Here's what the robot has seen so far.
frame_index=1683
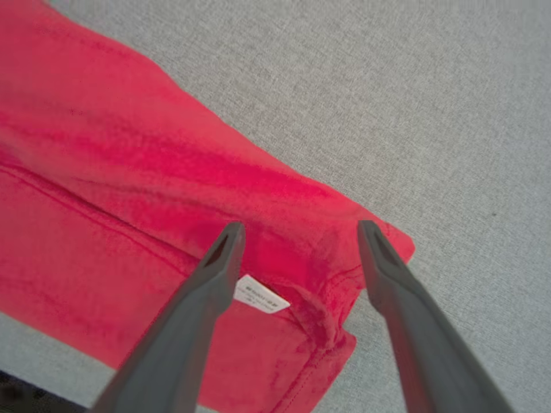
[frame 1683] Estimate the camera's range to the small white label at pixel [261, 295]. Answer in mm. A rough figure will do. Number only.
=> 139
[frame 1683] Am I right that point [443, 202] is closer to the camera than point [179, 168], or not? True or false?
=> false
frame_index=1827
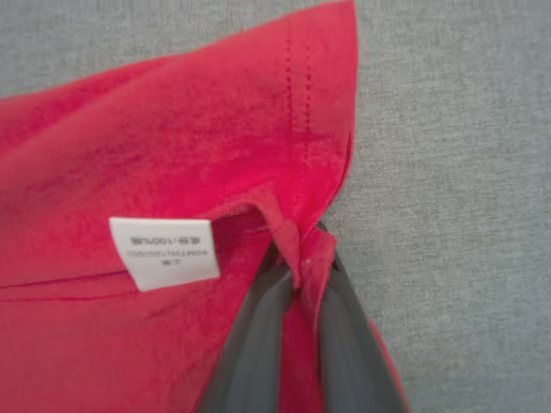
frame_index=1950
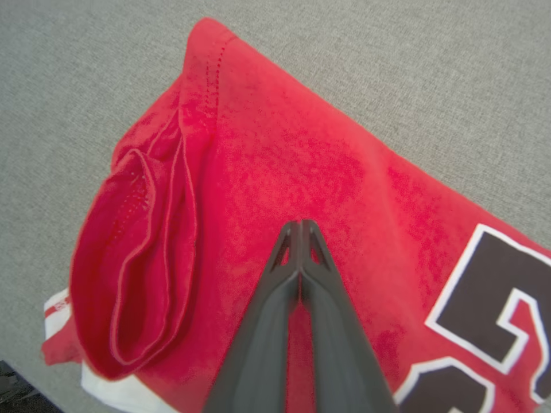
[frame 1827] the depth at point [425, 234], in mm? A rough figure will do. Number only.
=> 105
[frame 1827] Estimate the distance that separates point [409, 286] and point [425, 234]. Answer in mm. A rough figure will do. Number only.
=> 21
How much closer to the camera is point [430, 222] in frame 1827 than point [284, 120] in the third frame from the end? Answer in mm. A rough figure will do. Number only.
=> 58
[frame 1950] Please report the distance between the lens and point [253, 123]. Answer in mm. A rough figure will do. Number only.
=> 126
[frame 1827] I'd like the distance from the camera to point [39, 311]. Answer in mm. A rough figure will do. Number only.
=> 105
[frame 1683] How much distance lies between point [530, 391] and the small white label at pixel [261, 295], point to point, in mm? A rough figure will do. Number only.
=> 240
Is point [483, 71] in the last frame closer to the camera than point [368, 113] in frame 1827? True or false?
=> false
